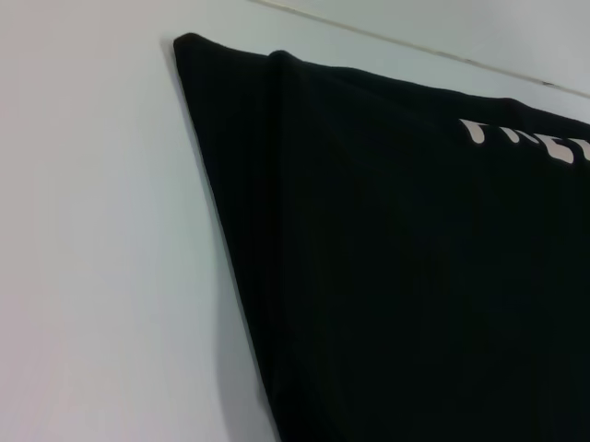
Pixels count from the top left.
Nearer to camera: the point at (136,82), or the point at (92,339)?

The point at (92,339)

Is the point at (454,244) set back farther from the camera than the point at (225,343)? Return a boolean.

True

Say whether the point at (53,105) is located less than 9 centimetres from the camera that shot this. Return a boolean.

False

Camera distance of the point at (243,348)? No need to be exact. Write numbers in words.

Twenty-one centimetres

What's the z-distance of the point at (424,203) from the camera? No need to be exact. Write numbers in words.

Twenty-eight centimetres

